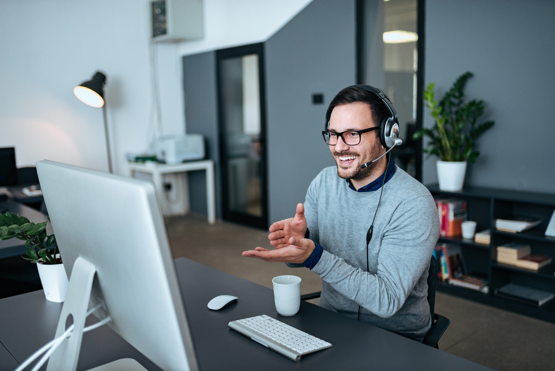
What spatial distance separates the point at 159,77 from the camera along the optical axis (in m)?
5.45

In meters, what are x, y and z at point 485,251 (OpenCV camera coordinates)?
(1.46, 0.47, 3.09)

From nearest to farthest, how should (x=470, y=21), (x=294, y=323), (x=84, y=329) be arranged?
(x=84, y=329) → (x=294, y=323) → (x=470, y=21)

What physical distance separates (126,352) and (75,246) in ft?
1.10

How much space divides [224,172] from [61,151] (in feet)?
5.89

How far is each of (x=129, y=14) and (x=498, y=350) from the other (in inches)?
194

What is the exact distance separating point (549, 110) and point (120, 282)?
9.25ft

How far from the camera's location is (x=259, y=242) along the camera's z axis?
4.40m

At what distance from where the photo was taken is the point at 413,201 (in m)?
1.32

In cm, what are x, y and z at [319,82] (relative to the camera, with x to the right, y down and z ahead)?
(38, -95, 404)

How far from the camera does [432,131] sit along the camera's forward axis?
119 inches

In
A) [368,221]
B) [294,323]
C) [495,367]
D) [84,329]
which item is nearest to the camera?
[84,329]

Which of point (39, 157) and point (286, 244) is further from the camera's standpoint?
point (39, 157)

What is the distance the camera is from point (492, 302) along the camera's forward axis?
2.82 m

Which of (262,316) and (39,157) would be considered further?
(39,157)

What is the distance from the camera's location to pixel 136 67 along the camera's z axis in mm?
5234

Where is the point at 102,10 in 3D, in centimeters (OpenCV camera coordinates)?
(-195, -195, 491)

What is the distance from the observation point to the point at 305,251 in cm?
115

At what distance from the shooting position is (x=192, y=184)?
5801mm

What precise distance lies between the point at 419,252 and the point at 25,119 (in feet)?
14.6

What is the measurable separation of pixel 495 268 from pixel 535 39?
1.44m

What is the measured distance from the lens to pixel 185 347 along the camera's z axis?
649 millimetres

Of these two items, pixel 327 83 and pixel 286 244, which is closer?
pixel 286 244
